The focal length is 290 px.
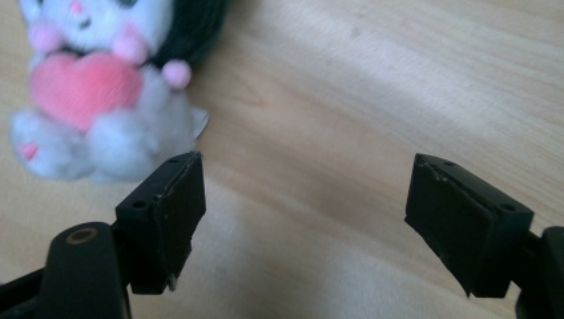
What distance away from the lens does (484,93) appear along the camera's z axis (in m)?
0.133

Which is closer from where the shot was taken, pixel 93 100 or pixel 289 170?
pixel 93 100

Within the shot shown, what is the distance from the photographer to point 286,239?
13.7 centimetres

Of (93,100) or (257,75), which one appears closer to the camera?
(93,100)

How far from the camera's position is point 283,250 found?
13.8 cm

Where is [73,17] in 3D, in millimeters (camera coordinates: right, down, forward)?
(-71, -49, 98)

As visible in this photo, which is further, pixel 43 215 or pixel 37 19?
pixel 43 215

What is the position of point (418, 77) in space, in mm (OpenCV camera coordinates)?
(63, -38, 133)

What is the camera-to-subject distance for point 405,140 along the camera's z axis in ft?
0.441

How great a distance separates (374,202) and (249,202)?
59mm

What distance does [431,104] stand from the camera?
0.438 ft

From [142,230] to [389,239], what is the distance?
111 mm

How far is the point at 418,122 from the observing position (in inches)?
5.27

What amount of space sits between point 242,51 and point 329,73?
1.62 inches

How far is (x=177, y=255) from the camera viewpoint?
7.6 cm

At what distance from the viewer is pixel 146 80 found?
0.339 ft

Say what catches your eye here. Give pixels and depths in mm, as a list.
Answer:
- plush toy (100, 85): 94 mm

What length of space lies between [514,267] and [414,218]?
30 millimetres
